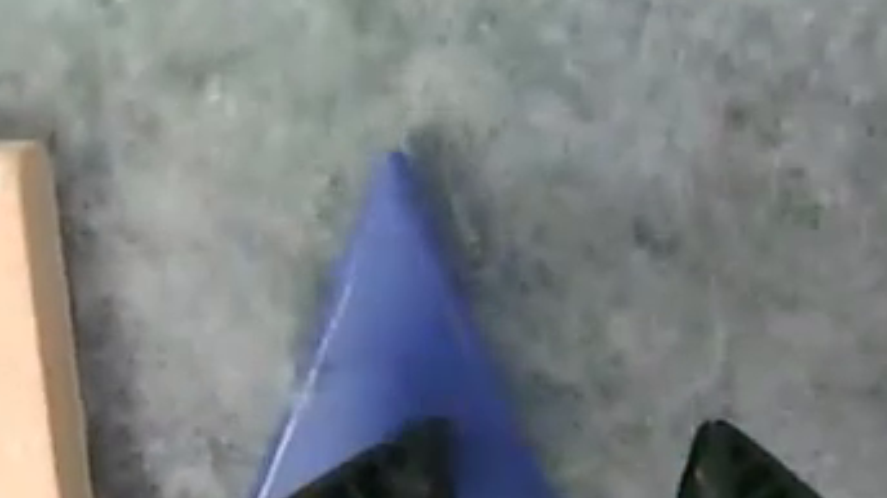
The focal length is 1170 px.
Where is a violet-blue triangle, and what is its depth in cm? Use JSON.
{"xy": [406, 367], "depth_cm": 11.7}
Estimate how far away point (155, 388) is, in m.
0.13
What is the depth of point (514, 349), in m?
0.13
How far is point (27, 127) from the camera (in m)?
0.12
